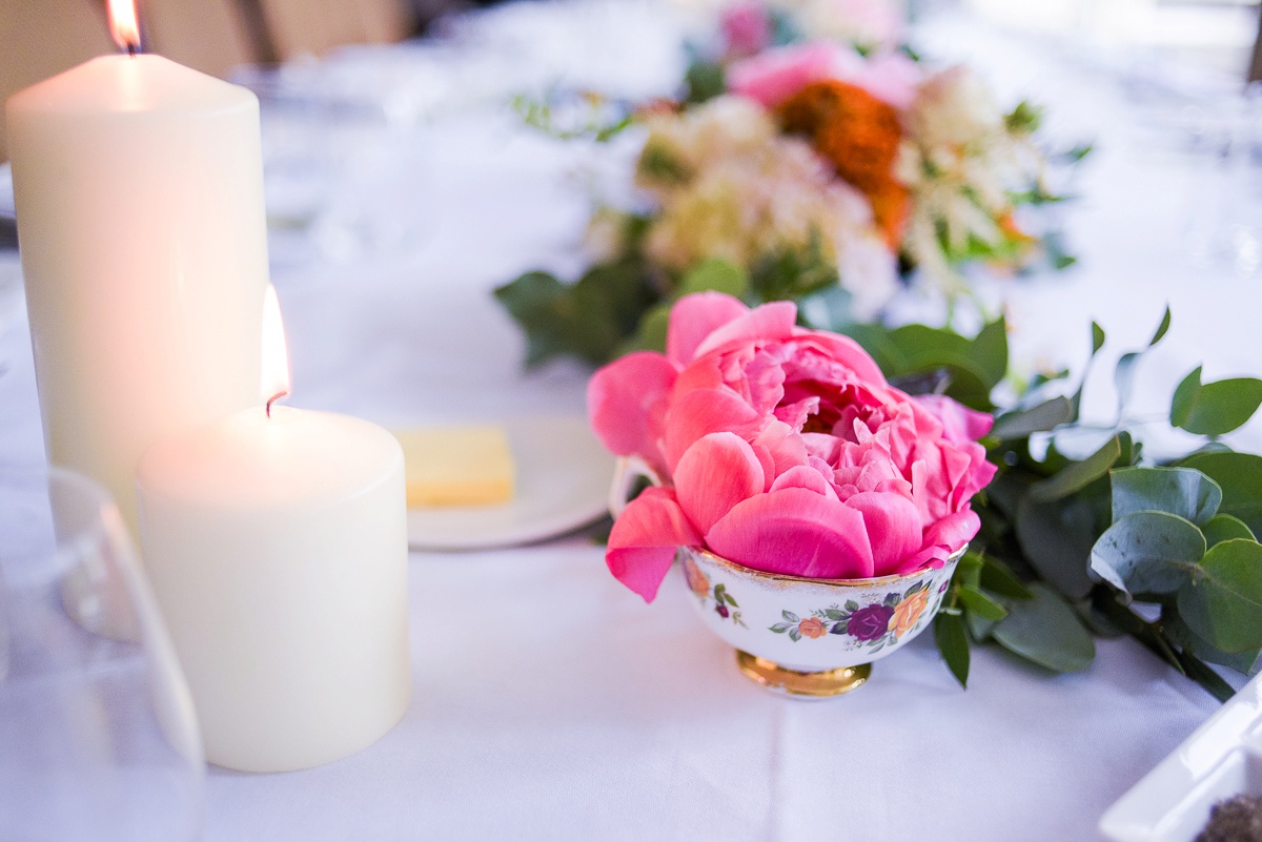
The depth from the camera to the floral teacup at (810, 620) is 42.4 centimeters.
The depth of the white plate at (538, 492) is 58.3 centimeters.
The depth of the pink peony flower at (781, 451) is 41.2 centimeters.
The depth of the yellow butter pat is 57.3 centimeters.
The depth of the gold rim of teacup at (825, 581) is 41.1 centimeters.
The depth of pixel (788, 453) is 41.1 centimeters.
